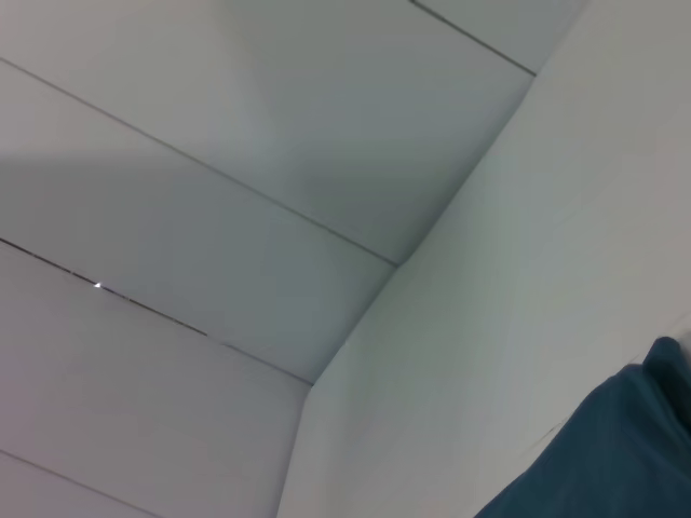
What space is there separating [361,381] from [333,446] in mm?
109

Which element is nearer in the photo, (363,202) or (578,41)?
(578,41)

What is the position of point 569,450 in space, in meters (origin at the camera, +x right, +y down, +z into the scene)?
(0.139, 0.121, 0.422)

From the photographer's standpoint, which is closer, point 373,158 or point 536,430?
point 536,430

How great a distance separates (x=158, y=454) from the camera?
1.12 m

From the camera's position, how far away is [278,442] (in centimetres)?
125.2

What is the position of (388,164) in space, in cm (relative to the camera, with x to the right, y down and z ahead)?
(5.9, -15.9, 106.7)

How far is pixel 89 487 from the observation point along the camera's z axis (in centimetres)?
103.4

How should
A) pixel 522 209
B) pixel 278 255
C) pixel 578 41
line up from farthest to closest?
pixel 278 255 > pixel 578 41 > pixel 522 209

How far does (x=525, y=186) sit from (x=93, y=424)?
0.80m

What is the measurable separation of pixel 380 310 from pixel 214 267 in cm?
33.0

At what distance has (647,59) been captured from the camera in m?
0.65

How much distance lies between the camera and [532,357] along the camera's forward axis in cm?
57.9

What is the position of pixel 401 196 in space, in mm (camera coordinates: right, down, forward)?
(82, -109, 1096)

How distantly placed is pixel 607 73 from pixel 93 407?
941 millimetres

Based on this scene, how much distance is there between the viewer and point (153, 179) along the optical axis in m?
1.15

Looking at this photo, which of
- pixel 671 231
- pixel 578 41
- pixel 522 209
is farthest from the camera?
pixel 578 41

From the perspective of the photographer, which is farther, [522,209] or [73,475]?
[73,475]

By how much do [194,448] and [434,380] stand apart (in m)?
0.58

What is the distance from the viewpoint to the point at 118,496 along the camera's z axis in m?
1.05

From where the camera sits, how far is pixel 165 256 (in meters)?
1.24

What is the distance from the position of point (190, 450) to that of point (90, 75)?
0.65 m

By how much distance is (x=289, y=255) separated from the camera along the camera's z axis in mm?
1195
